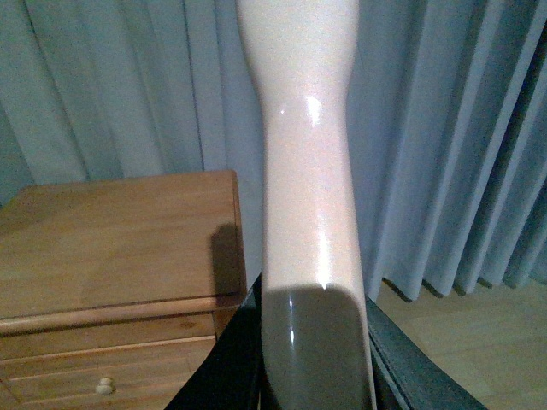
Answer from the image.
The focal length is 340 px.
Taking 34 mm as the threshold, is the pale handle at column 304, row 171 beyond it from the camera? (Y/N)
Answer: Y
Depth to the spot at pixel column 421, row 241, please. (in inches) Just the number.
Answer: 39.7
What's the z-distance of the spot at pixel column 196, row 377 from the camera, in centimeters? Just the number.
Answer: 6.3
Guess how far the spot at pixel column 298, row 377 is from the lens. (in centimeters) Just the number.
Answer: 6.7
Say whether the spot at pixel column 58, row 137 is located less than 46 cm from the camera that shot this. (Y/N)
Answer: N
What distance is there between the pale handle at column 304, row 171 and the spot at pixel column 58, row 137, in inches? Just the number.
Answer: 31.7
